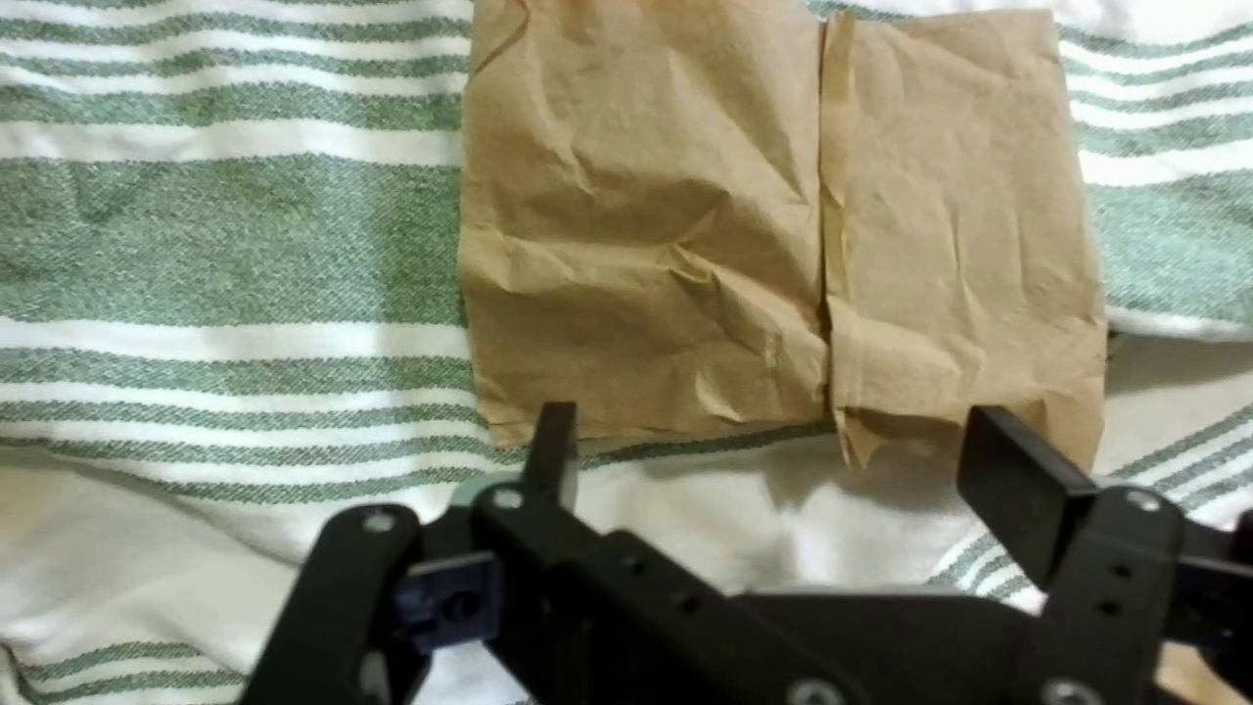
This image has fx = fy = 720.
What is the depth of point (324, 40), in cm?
24.5
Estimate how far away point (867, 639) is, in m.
0.09
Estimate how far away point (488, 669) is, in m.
0.27
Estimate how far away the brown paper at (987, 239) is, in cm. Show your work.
True size: about 8.2 cm
Edge pixels: (826, 246), (1087, 236)
Size in pixels = sqrt((1087 - 826)^2 + (246 - 236)^2) = 261 px
Distance = focal length * true size / size in pixels = 720 * 8.2 / 261 = 22.6 cm
